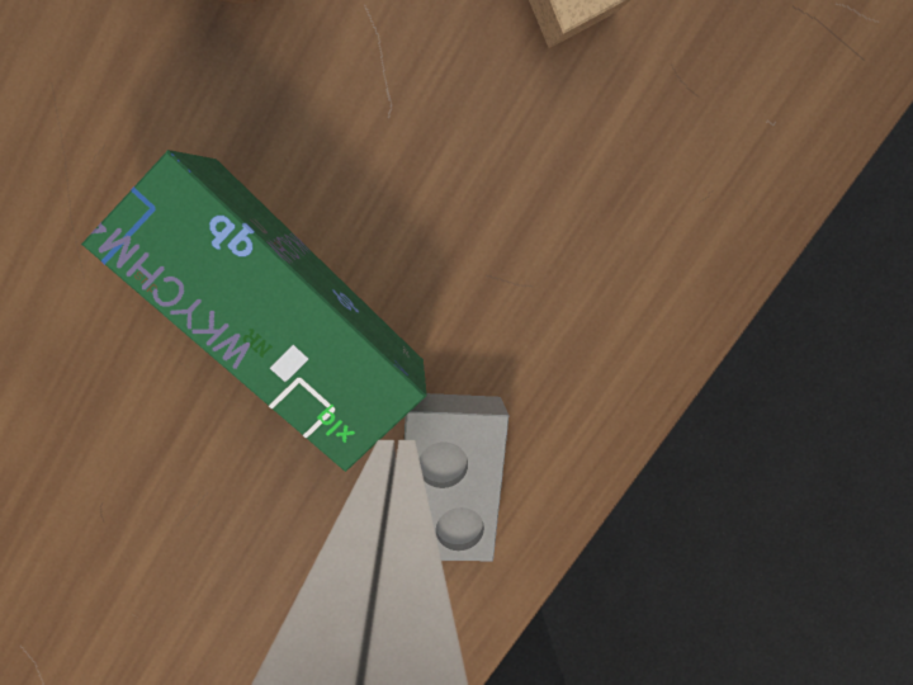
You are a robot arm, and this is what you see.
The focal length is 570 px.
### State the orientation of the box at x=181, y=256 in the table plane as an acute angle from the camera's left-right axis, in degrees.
46°

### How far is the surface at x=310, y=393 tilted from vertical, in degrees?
90°

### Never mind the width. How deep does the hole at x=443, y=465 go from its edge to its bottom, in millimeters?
5mm

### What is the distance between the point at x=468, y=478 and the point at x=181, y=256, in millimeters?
135mm

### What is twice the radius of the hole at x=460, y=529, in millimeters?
20mm

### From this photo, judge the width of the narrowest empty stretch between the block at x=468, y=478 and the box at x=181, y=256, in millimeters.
6mm

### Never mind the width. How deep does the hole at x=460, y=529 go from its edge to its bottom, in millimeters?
5mm

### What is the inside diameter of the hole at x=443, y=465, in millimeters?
20mm

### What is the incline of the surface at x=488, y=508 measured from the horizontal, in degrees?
0°

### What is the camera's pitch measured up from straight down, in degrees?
15°

